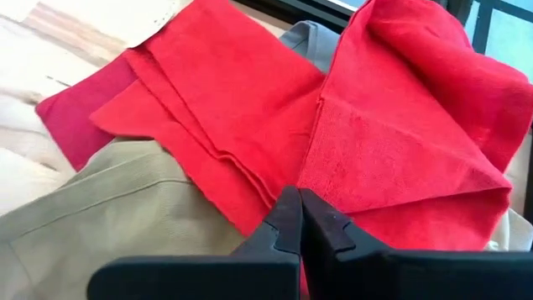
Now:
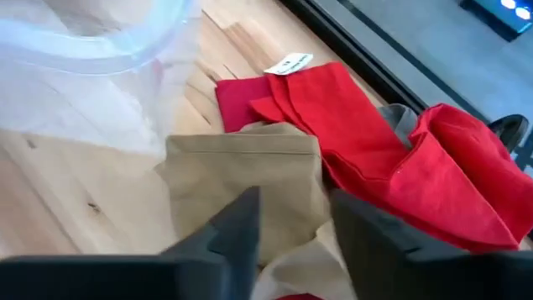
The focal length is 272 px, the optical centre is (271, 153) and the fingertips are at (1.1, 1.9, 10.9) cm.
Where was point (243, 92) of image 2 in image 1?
[82, 102]
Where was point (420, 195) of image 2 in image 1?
[354, 160]
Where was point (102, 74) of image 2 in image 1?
out of view
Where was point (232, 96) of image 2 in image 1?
[66, 116]
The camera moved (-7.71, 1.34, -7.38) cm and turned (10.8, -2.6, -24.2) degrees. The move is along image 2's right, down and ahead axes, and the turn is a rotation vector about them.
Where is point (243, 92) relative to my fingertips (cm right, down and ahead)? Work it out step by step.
Match in image 1: (82, 102)
Lens distortion: small
With the camera's turn undone = (82, 102) rotated by (-10.8, 2.6, 24.2) degrees = (131, 88)
Parallax in x = 131 − 243 = -112 px
Pixels from centre = 131 − 271 = -140 px
Depth = (focal length × move right − pixels from centre × move ahead) / parallax = (272 × (-7.71) − (-140) × (-7.38)) / (-112) = (-2097.12 − 1033.2) / (-112) = -3130.32 / (-112) = 27.9 cm
Right of the camera = (x − centre x) × depth / focal length = (243 − 271) × 27.9 / 272 = -2.9 cm
Down from the camera = (y − centre y) × depth / focal length = (92 − 153) × 27.9 / 272 = -6.3 cm
From the fingertips = (right, down, depth) − fingertips = (-2.9, -6.3, 27.9) − (1.1, 1.9, 10.9) = (-4.0, -8.2, 17.0) cm
Between the fingers? no
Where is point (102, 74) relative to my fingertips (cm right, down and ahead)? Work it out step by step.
Match in image 1: out of view, so can't triangulate
Depth ≈ 11.2 cm
Right of the camera = (x − centre x) × depth / focal length = (102 − 271) × 11.2 / 272 = -7.0 cm
Down from the camera = (y − centre y) × depth / focal length = (74 − 153) × 11.2 / 272 = -3.3 cm
From the fingertips = (right, down, depth) − fingertips = (-7.0, -3.3, 11.2) − (1.1, 1.9, 10.9) = (-8.1, -5.2, 0.3) cm
Between the fingers? no
